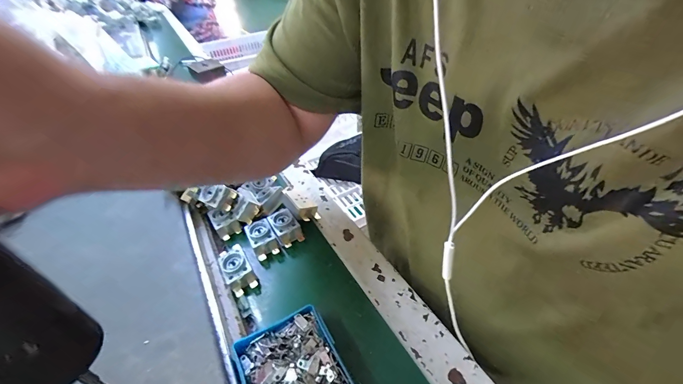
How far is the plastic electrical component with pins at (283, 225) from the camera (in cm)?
34.7
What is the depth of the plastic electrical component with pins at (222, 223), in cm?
35.5
